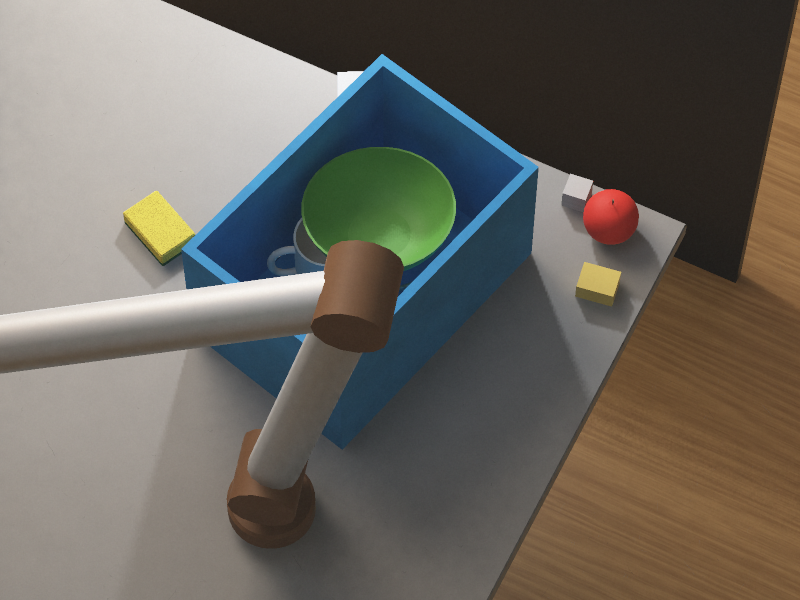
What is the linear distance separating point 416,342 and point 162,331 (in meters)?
0.589

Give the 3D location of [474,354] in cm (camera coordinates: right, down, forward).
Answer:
(9.7, 7.1, 380.9)

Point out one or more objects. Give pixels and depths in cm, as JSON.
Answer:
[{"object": "bowl", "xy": [380, 203], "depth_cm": 379.7}]

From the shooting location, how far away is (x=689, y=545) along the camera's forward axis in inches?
172.42

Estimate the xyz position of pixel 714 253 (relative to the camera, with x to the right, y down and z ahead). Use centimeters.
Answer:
(48.7, -7.2, 455.0)

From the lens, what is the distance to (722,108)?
13.801 ft

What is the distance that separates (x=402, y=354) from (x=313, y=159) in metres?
0.280

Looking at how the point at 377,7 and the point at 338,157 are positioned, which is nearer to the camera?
the point at 338,157

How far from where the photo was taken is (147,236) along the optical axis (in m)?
3.862

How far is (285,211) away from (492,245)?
0.908 ft

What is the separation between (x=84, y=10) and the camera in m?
4.066

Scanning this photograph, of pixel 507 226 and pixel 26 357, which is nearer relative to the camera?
pixel 26 357

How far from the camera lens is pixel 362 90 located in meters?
3.756

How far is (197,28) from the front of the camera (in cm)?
405.2

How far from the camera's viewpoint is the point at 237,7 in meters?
4.620

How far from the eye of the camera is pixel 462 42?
4391 mm

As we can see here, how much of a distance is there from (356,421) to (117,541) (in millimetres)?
336

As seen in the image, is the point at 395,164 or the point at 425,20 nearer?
the point at 395,164
